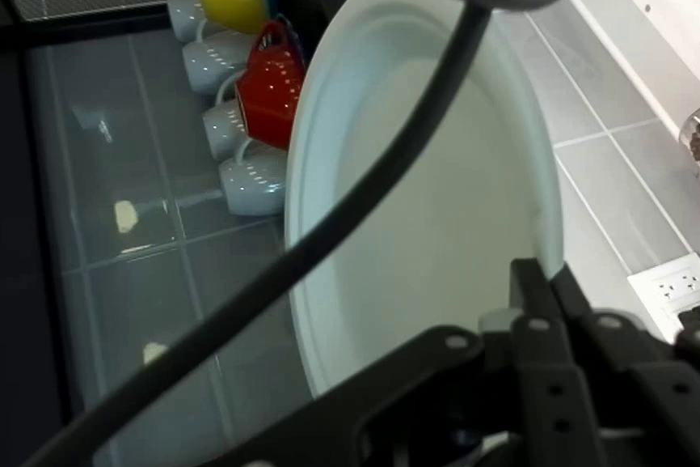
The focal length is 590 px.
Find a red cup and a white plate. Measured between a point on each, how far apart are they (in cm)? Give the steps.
Red cup: at (269, 85), depth ≈ 49.7 cm
White plate: at (413, 278), depth ≈ 23.9 cm
Offset across the image ≈ 19.2 cm
Depth offset = 49.7 − 23.9 = 25.8 cm
Distance = √(offset across the image² + depth offset²) = √(19.2² + 25.8²) = 32.2 cm
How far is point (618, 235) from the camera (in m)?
0.810
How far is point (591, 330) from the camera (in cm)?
12.5
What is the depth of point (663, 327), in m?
0.743
